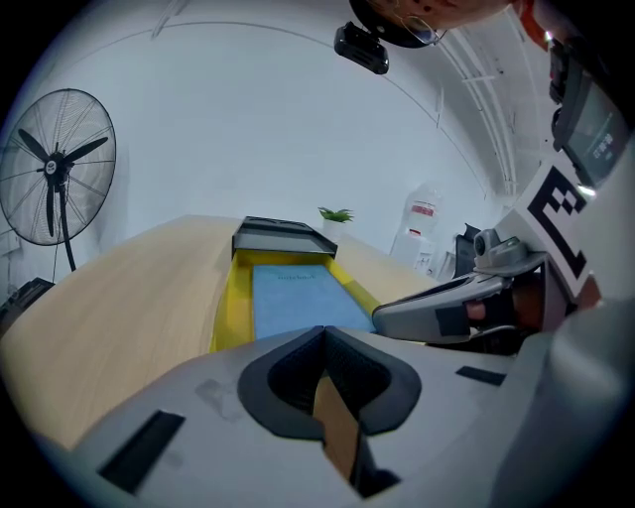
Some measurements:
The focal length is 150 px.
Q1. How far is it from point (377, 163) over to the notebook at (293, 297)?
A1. 1.168 m.

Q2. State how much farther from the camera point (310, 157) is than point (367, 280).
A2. 0.448 m.

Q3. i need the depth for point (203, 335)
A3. 0.128 m.

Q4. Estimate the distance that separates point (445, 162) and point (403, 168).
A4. 0.831 m.

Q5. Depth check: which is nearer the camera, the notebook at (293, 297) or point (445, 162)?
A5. The notebook at (293, 297).

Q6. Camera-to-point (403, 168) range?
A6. 1.080 m.

